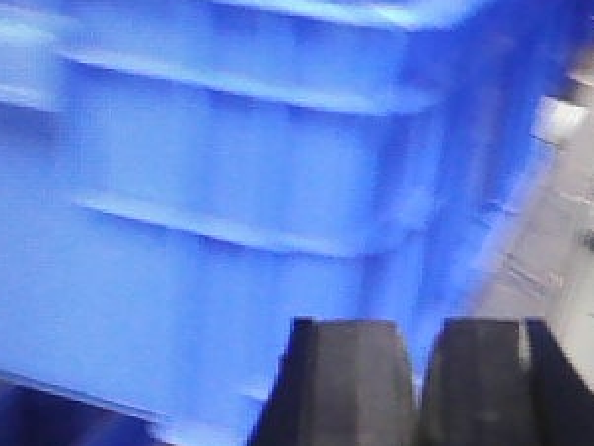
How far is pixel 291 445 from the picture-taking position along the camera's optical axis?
0.304ft

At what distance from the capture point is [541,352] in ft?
0.34

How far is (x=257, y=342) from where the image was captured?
32.4cm

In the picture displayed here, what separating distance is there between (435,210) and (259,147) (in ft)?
0.28

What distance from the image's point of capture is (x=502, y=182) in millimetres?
497

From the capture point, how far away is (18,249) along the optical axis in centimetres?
34.4

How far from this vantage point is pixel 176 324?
330 mm

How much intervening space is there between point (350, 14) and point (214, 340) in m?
0.12

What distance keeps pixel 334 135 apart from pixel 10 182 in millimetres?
112

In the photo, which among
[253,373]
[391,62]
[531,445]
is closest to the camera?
[531,445]

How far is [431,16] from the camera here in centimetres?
27.8

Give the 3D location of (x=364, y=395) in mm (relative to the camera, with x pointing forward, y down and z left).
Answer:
(100, 17, -7)

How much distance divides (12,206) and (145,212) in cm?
5.0

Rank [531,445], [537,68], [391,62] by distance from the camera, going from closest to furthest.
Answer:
[531,445] → [391,62] → [537,68]

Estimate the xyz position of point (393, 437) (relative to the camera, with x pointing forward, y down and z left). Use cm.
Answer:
(9.4, 2.0, -0.9)

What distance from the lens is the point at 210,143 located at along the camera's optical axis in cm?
29.9

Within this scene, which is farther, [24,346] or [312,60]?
[24,346]

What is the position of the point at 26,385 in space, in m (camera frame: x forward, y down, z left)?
(0.368, 0.056, 0.093)

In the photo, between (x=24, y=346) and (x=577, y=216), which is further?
(x=577, y=216)

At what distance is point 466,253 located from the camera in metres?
0.44

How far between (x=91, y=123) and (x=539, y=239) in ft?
0.85
